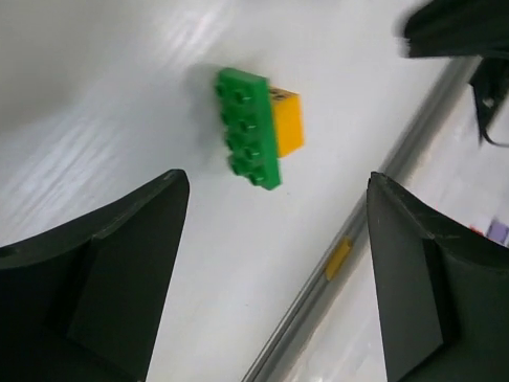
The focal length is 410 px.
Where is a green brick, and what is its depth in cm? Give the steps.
Pixel: (247, 141)
Edge pixels: (239, 71), (255, 184)
Apparent size = sqrt((255 - 239)^2 + (184 - 71)^2) = 114 px
Real size: about 6.3 cm
Distance = focal length * real size / apparent size = 410 * 6.3 / 114 = 22.7 cm
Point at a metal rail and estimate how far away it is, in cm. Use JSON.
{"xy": [313, 290], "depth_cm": 34.9}
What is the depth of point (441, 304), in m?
0.070
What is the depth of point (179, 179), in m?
0.142
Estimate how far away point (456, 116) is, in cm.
43.6
